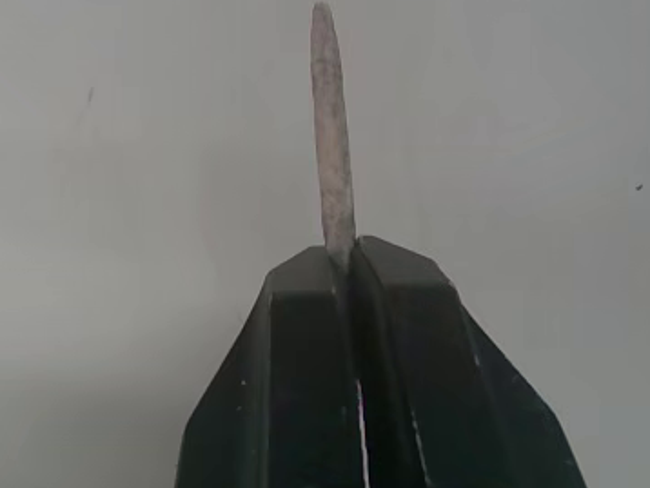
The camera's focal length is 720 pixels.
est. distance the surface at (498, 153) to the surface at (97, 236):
82 mm
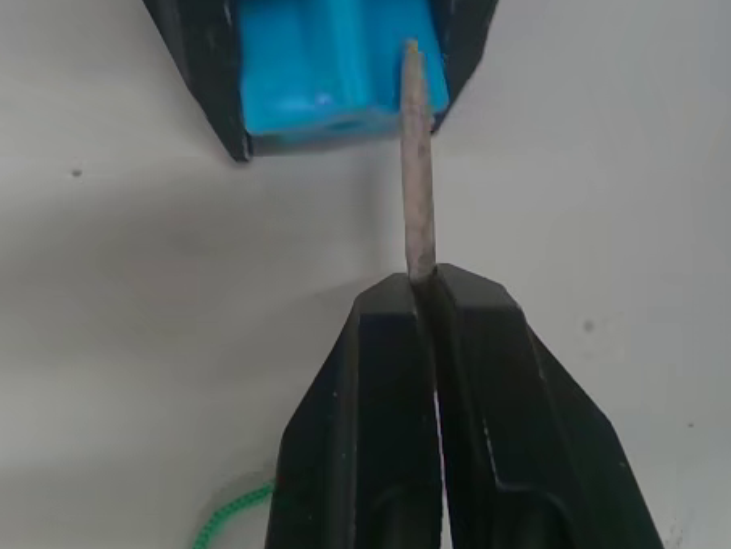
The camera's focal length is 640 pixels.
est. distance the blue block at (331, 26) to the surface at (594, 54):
62 mm
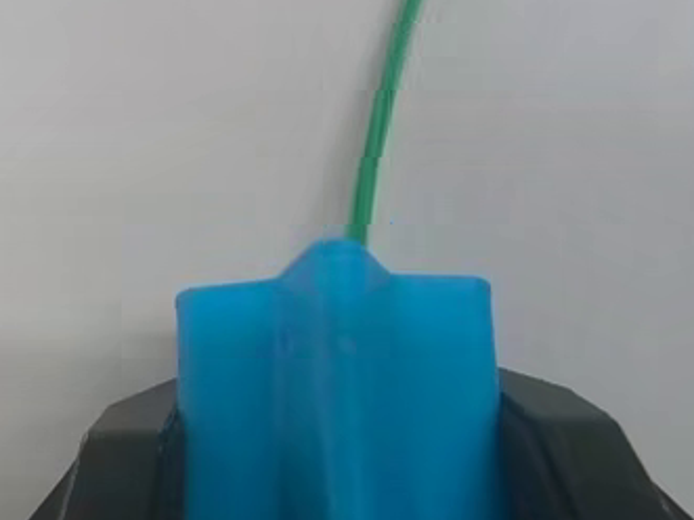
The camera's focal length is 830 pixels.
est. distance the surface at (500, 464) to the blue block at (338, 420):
17 mm
